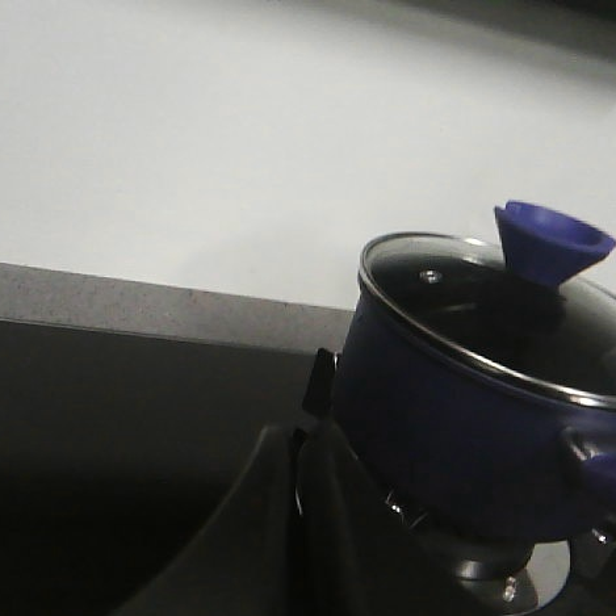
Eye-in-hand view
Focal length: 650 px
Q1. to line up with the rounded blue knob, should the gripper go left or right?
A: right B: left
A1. A: right

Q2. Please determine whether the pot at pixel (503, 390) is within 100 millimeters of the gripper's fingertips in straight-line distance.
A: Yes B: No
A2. B: No

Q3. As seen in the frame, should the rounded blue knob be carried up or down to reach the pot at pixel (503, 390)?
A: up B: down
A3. B: down

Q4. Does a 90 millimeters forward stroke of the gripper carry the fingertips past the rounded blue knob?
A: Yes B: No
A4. B: No

